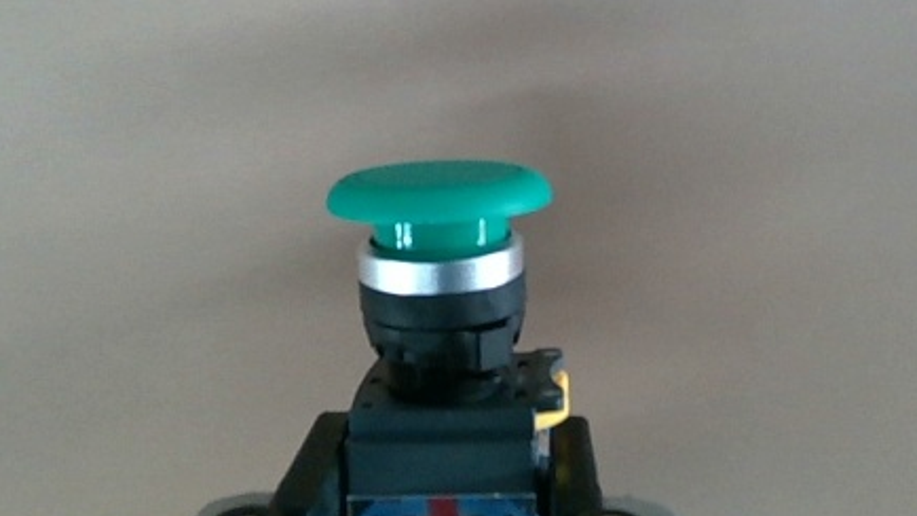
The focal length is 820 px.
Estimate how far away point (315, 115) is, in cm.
30.0
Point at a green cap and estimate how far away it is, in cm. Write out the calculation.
Pixel: (427, 208)
Edge pixels: (330, 210), (535, 210)
Span in pixels = 535 - 330 = 205 px
Physical span ≈ 3.5 cm
Distance from the camera = focal length · physical span / span in pixels = 820 · 3.5 / 205 = 14.0 cm
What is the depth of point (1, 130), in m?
0.304
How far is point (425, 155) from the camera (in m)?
0.303
